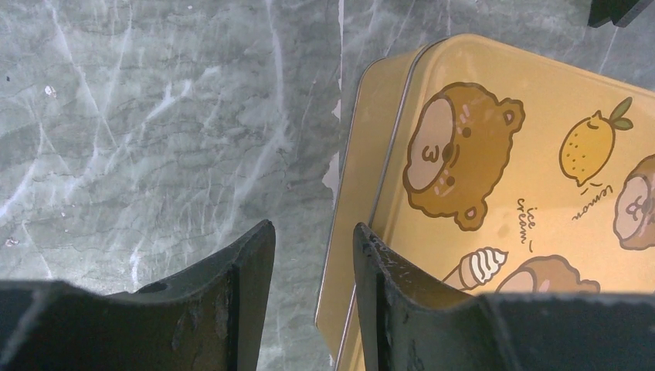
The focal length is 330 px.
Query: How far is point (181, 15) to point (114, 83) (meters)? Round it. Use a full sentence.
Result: A string stretched from point (181, 15) to point (114, 83) would measure 0.04m.
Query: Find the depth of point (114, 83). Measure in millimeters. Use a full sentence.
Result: Relative to the camera, point (114, 83) sits at a depth of 149mm.
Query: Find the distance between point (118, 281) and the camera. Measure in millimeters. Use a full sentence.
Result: The range from the camera to point (118, 281) is 167mm.
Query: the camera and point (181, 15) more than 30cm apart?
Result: No.
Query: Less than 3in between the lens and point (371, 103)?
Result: No.
